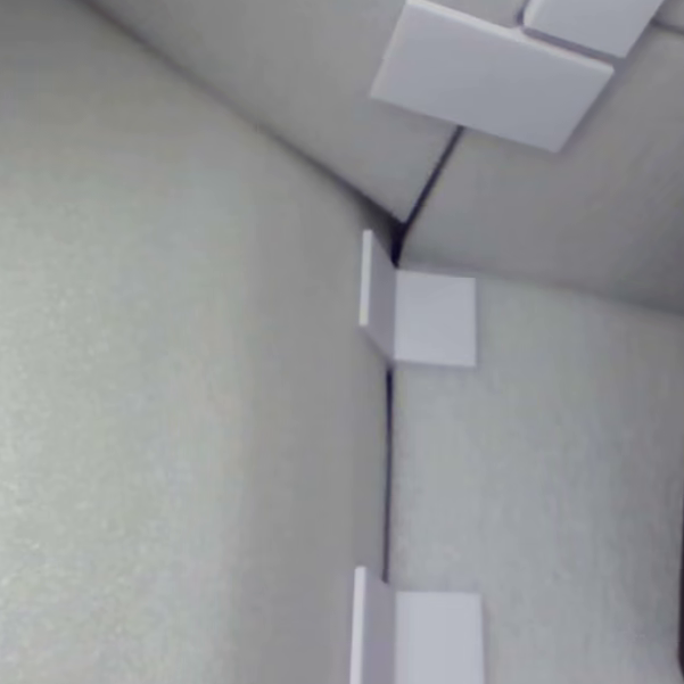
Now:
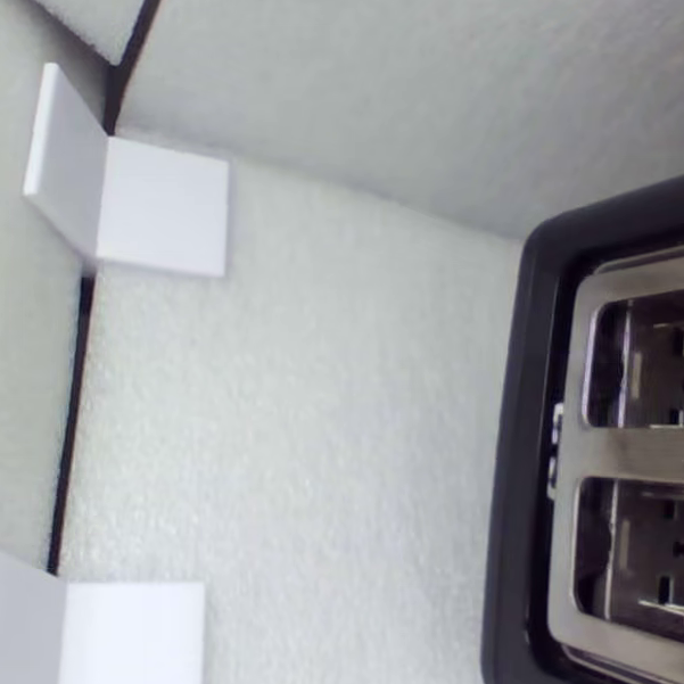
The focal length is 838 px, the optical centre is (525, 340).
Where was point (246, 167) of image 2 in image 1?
[487, 281]
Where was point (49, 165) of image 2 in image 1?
[372, 303]
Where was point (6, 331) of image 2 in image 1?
[355, 421]
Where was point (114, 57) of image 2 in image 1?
[403, 218]
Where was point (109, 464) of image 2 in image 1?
[414, 508]
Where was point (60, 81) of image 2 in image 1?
[373, 241]
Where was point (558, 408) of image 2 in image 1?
out of view
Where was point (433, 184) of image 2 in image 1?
[623, 281]
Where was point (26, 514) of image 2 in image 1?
[373, 543]
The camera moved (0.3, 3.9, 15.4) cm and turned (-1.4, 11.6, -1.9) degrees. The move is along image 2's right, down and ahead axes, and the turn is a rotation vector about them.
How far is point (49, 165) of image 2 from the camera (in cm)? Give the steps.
Match in image 1: (372, 303)
Lens distortion: too large to triangulate
Depth by eye ≈ 42.3 cm
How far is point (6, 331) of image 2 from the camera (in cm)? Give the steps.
Match in image 1: (355, 421)
Lens distortion: too large to triangulate
Depth by eye ≈ 37.4 cm
